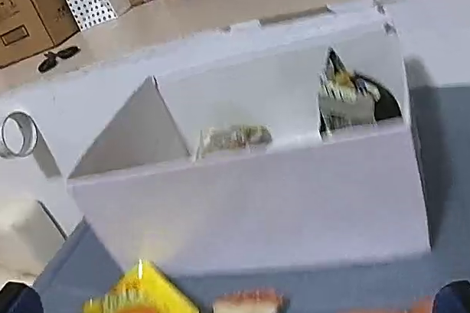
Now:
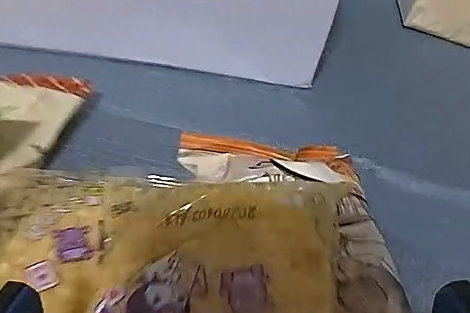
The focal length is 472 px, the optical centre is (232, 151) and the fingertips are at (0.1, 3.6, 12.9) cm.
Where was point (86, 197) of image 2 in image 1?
out of view
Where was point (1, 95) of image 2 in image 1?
out of view
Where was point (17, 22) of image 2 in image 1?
[224, 259]
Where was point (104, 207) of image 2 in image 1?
out of view
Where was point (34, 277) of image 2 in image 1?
out of view
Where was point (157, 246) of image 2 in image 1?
out of view
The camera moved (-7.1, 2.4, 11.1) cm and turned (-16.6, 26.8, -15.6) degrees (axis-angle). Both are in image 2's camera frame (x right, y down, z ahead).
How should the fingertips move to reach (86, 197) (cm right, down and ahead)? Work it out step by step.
Match in image 1: out of view, so can't triangulate
Depth ≈ 17.3 cm
Right of the camera ≈ -5.6 cm
Down from the camera ≈ 1.7 cm
Offset = (right, down, depth) - fingertips = (-5.6, 1.7, 17.3) - (0.1, 3.6, 12.9) = (-5.7, -1.9, 4.4) cm
Between the fingers? no
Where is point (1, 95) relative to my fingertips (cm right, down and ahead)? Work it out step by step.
Match in image 1: out of view, so can't triangulate
Depth ≈ 20.3 cm
Right of the camera ≈ -11.0 cm
Down from the camera ≈ -2.7 cm
Offset = (right, down, depth) - fingertips = (-11.0, -2.7, 20.3) - (0.1, 3.6, 12.9) = (-11.1, -6.3, 7.4) cm
Between the fingers? no
